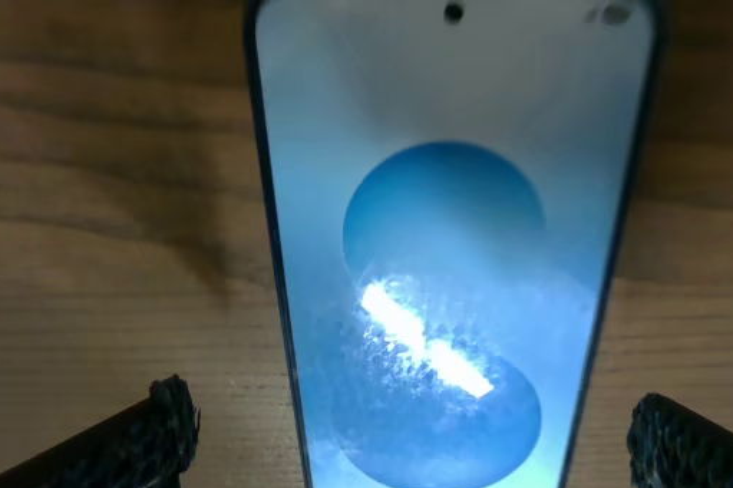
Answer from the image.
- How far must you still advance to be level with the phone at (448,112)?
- About 24mm
